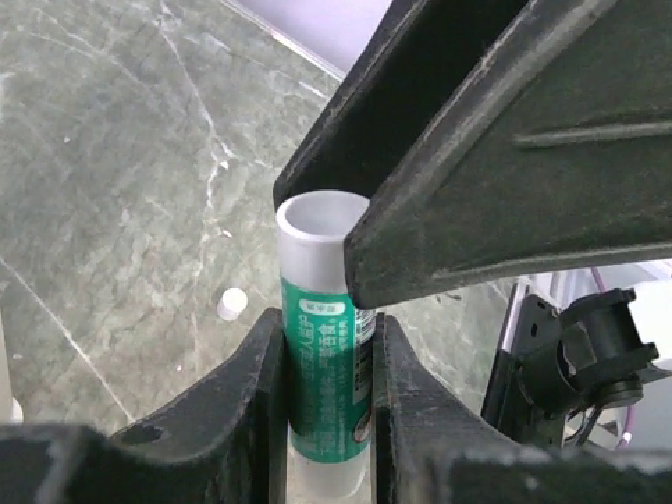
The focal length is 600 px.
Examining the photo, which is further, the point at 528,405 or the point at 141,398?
the point at 528,405

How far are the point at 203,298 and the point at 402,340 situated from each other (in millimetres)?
391

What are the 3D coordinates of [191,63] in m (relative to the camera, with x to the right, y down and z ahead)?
(-0.146, -0.191, 0.615)

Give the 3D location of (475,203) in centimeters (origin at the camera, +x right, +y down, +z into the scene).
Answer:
(2.2, -0.8, 9.5)

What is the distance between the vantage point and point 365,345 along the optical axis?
0.12 meters

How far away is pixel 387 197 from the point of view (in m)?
0.09

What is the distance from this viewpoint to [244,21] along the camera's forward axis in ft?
2.22

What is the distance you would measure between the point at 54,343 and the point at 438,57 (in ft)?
1.28

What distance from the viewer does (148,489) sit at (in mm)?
33

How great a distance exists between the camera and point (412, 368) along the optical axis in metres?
0.10

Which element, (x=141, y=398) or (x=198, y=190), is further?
(x=198, y=190)

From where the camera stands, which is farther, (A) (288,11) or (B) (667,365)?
(A) (288,11)

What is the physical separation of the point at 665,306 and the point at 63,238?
46.3 centimetres

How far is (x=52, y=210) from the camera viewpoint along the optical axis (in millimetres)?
478

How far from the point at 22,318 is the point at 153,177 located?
0.16 metres

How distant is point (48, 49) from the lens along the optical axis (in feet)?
1.81

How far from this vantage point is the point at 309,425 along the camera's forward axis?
81 millimetres

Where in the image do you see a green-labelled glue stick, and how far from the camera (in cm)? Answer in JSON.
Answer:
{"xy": [324, 312], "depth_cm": 11.1}
